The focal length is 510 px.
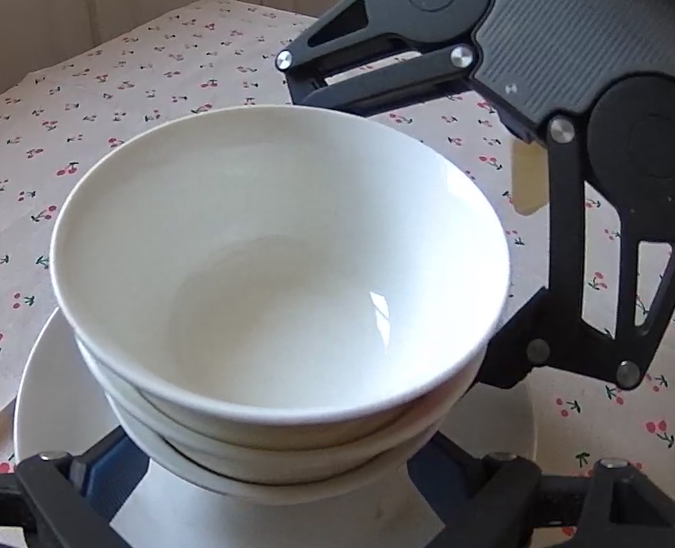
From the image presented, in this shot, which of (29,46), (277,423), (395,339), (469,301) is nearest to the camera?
(277,423)

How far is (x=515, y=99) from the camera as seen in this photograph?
0.141 meters

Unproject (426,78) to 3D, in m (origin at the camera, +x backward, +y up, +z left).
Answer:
(-0.155, 0.063, -0.029)

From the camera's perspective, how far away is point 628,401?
228 mm

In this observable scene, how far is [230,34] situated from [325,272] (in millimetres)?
439

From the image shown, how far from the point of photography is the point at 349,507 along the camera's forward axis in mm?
165

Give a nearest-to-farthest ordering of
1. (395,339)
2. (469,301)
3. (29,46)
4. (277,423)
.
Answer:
(277,423) < (469,301) < (395,339) < (29,46)

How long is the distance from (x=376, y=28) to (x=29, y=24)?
69.5 cm

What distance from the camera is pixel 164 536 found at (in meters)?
0.145

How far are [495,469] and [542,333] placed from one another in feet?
0.185

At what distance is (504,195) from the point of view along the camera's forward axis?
333 millimetres

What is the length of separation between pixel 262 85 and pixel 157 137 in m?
0.307

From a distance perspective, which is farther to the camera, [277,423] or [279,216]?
[279,216]

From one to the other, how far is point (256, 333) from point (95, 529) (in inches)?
3.14

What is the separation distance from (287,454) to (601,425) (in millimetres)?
195

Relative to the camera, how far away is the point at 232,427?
0.261 ft

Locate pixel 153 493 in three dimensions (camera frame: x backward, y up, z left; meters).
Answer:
(-0.157, -0.075, 0.062)

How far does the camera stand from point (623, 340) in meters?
0.137

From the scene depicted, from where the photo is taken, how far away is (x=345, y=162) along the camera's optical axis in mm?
149

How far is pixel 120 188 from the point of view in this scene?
0.123 metres

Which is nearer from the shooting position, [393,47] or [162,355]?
[162,355]

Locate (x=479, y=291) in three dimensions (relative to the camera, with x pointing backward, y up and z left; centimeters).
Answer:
(-12.1, -0.4, -3.4)
